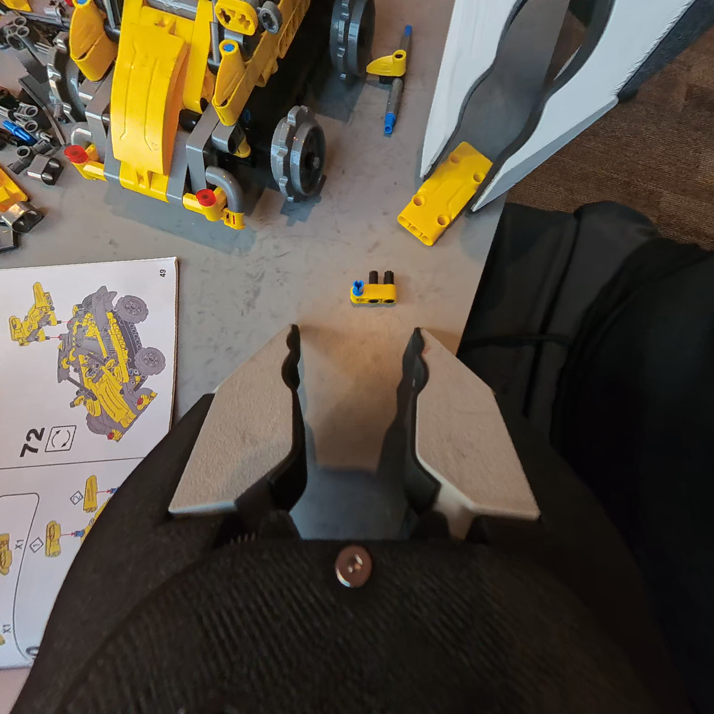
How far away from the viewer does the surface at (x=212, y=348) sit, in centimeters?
Around 15.3 cm.
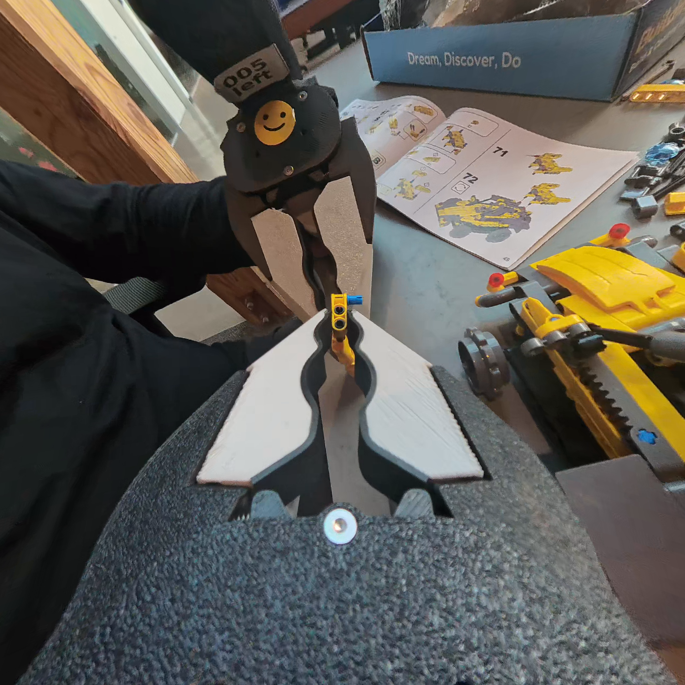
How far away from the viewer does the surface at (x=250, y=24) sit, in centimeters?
Around 11.9 cm.
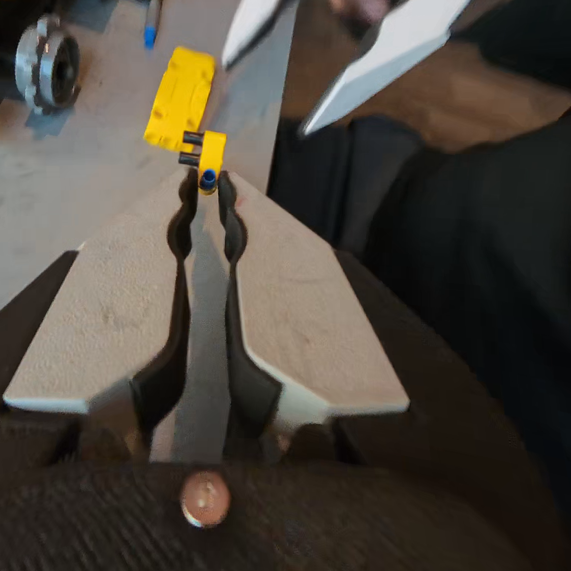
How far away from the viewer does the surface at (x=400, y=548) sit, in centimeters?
Around 5.5 cm.
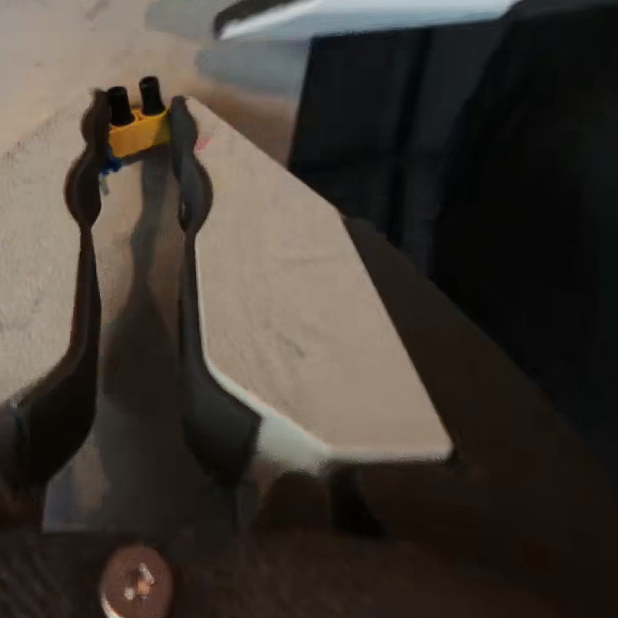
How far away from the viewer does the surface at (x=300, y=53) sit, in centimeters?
Around 16.6 cm.
